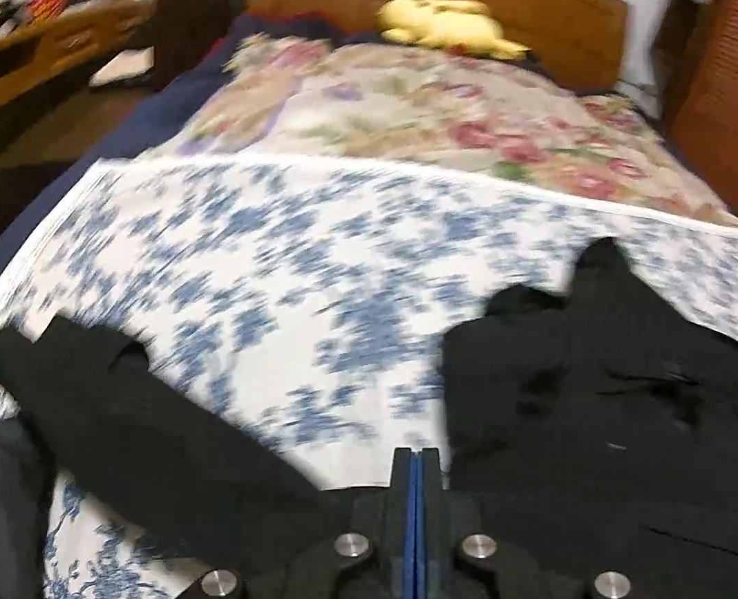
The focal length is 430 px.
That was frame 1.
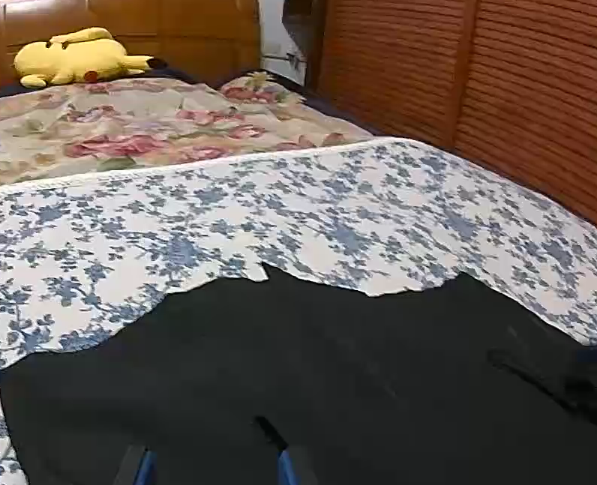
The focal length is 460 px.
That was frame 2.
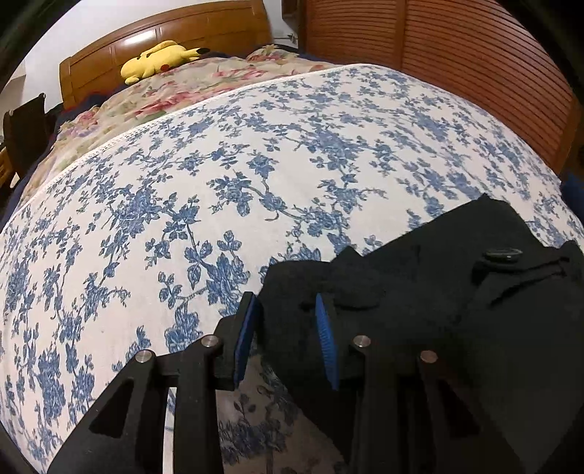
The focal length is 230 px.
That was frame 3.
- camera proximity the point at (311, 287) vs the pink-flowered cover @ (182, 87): point at (311, 287)
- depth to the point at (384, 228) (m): 0.159
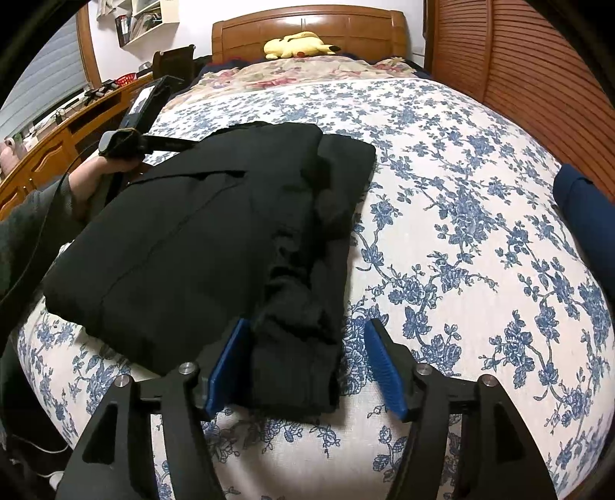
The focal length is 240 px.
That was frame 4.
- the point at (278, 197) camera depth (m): 0.144
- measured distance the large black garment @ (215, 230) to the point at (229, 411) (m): 0.097
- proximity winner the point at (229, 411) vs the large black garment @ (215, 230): point at (229, 411)
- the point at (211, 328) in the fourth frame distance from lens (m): 0.104
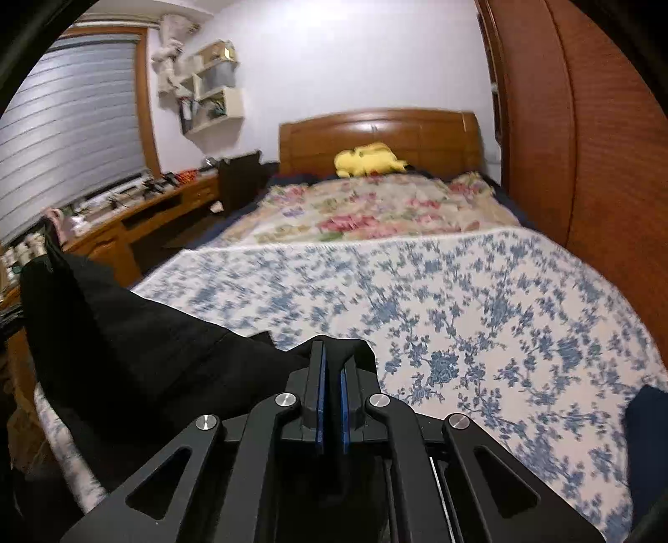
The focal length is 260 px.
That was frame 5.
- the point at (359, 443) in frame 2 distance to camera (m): 0.265
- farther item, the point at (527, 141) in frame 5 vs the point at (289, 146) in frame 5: point at (289, 146) in frame 5
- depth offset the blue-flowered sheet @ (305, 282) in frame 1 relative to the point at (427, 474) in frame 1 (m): 0.236
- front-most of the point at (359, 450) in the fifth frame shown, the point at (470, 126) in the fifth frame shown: point at (359, 450) in the fifth frame shown
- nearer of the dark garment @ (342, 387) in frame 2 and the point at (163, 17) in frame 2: dark garment @ (342, 387) in frame 2
